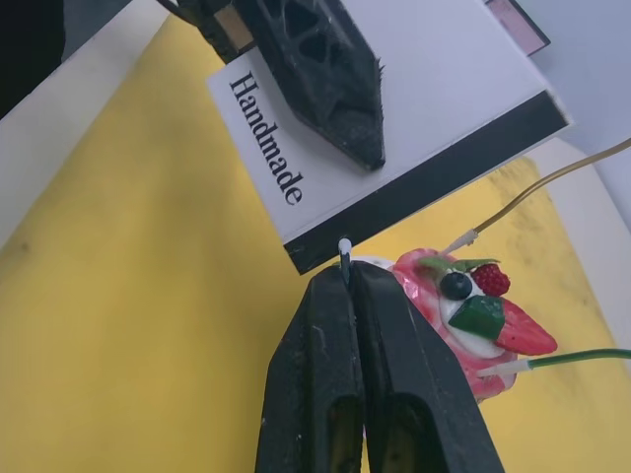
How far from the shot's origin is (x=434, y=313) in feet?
0.60

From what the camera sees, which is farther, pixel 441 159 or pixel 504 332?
pixel 504 332

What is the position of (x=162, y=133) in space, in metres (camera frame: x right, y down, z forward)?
(-0.102, -0.068, 0.264)

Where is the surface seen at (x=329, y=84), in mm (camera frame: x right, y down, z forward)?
(5, -41, 108)

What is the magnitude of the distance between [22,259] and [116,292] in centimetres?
4.5

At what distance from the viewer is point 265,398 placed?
0.204 ft

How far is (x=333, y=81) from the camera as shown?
0.11 meters

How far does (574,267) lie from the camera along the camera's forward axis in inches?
17.21

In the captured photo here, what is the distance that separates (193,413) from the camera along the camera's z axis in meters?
0.18

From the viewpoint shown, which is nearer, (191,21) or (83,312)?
(191,21)

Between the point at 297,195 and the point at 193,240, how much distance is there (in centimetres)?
12.8

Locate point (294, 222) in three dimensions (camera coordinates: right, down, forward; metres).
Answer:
(-0.006, -0.003, 0.117)

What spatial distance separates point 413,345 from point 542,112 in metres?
0.07

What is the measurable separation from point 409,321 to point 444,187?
4.9 cm

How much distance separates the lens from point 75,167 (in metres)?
0.22

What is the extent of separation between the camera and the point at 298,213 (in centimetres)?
11.7

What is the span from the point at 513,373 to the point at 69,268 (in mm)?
220

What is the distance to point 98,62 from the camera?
291 millimetres

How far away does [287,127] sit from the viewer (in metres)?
0.12

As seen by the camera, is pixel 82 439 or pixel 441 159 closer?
pixel 441 159

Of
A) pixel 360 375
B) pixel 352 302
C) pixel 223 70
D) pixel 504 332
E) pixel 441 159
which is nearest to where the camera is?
pixel 360 375

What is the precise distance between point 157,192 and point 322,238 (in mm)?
156

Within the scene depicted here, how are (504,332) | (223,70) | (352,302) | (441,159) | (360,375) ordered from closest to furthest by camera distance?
(360,375)
(352,302)
(441,159)
(223,70)
(504,332)
